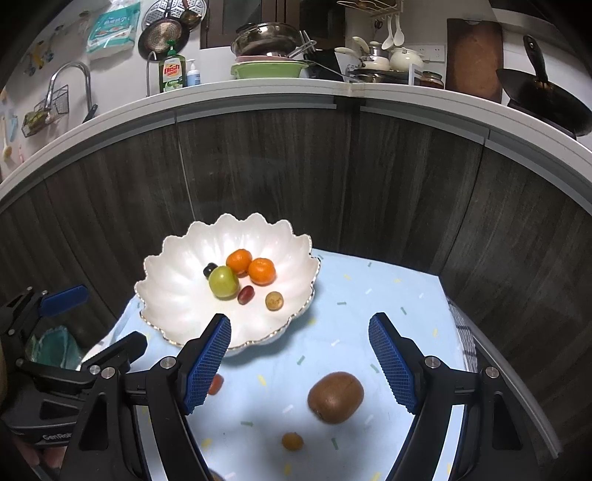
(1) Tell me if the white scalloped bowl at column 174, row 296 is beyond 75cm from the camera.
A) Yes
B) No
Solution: B
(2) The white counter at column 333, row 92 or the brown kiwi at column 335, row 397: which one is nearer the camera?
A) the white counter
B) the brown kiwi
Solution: B
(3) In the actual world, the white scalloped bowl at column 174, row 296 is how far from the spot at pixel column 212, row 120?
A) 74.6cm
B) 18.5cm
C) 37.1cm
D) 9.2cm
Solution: C
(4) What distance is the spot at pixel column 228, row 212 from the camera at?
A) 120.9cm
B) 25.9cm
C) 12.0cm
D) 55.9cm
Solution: D
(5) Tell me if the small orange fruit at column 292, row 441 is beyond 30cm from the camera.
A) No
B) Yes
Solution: A
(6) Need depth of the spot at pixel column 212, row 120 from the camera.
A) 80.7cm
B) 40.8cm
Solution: B
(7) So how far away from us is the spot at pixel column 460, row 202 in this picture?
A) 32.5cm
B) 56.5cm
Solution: A
